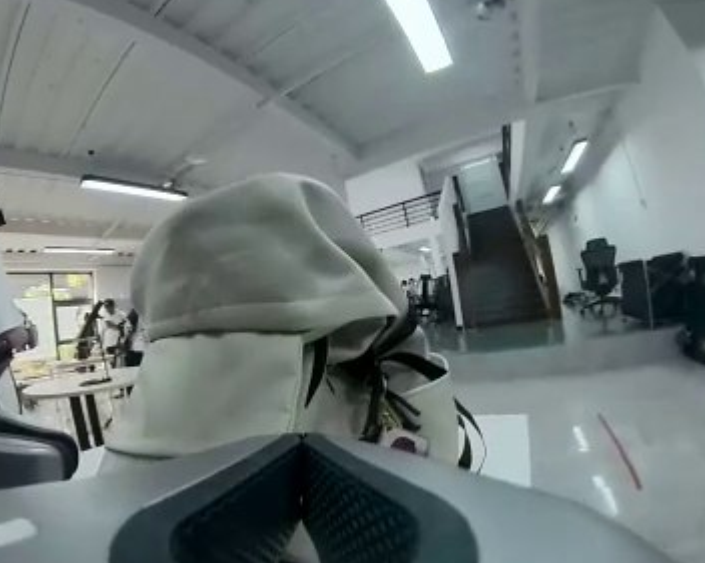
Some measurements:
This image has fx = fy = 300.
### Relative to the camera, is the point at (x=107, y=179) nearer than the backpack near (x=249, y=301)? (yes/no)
no

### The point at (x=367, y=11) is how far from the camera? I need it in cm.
163.3 centimetres

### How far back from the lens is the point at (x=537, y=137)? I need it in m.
3.353 metres

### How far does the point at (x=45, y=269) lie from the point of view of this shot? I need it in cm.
325.4 centimetres

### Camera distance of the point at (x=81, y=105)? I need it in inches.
62.4 inches

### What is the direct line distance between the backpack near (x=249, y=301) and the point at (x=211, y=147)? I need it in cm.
316.8 centimetres

